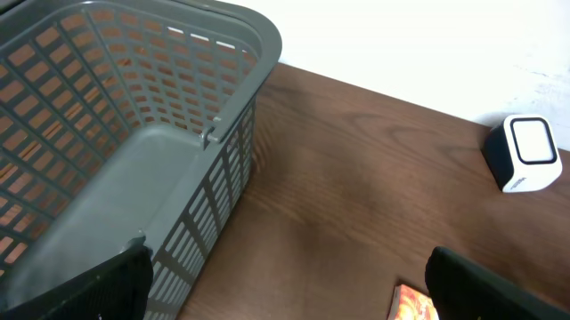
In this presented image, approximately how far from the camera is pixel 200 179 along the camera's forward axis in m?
0.211

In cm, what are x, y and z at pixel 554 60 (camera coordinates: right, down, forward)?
(44.0, -16.6, 47.2)

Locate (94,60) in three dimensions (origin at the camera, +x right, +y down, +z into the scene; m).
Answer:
(-0.271, -0.142, 0.402)

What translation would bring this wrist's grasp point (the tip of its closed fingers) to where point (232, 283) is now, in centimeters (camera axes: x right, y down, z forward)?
(-8.0, 14.9, 33.3)

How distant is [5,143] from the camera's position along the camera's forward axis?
33.3 cm

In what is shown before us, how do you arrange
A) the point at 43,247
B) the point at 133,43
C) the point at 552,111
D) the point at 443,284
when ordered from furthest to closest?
the point at 552,111, the point at 43,247, the point at 133,43, the point at 443,284

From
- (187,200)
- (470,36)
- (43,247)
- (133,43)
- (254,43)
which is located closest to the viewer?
(187,200)

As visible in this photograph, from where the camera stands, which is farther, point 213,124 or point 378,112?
point 378,112

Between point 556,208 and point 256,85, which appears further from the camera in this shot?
point 556,208

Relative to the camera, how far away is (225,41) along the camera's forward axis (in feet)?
1.104

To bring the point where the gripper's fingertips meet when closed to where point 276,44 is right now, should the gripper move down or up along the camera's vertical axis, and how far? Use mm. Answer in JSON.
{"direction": "up", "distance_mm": 149}

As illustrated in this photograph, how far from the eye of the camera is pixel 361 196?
51.2 centimetres

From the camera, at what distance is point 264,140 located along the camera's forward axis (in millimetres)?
570

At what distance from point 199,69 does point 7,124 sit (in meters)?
0.228

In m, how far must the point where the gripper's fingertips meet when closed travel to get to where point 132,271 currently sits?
0.047

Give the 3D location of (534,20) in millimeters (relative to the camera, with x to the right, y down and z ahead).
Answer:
(382, -218, 442)

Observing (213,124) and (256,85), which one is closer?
(213,124)

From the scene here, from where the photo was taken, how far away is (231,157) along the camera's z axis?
1.019ft

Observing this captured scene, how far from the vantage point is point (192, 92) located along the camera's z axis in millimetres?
465

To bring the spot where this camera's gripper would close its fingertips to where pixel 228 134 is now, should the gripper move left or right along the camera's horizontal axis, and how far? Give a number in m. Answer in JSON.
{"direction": "left", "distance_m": 0.046}

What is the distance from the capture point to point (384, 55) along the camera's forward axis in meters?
0.581

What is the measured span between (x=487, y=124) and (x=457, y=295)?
0.662m

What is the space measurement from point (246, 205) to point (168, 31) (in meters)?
0.286

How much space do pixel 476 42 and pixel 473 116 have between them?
0.562ft

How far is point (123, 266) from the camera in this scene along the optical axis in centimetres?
8.3

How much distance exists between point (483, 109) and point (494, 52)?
0.132m

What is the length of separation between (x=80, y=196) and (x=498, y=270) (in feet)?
2.224
